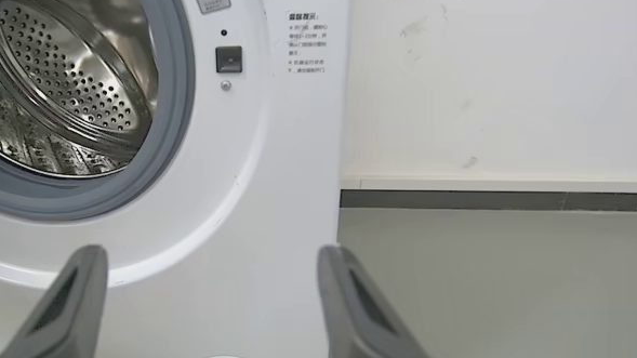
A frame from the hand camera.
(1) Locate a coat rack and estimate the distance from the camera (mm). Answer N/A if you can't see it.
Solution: N/A
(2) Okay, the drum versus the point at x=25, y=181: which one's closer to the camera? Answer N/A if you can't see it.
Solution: point at x=25, y=181
